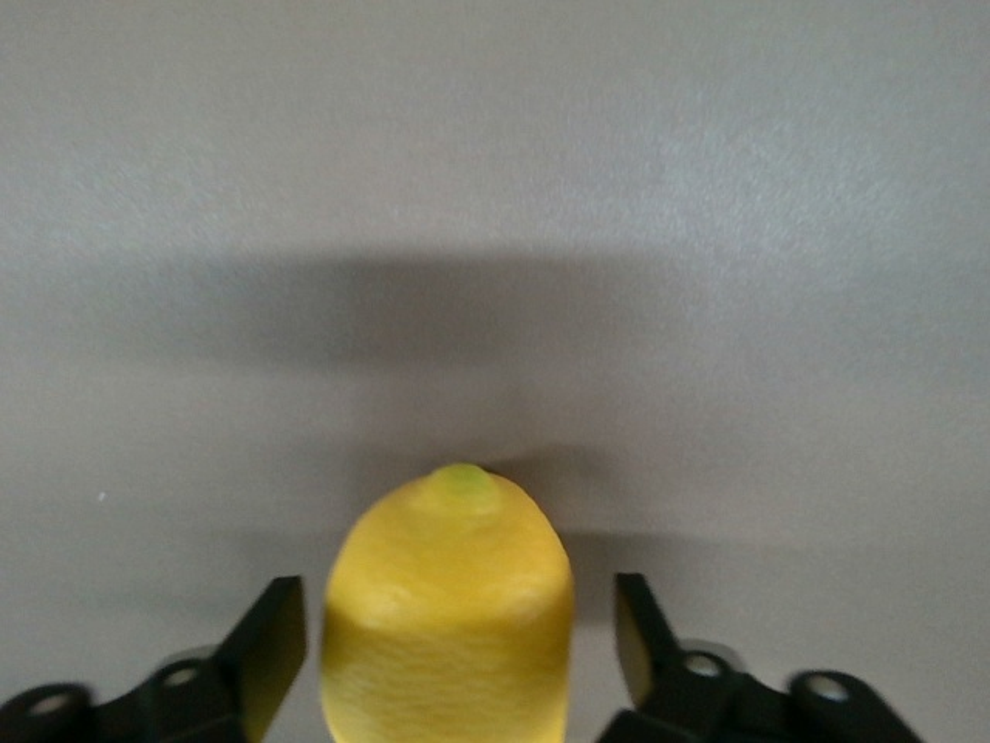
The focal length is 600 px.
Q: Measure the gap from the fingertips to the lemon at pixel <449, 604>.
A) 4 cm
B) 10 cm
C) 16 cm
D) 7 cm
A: A) 4 cm
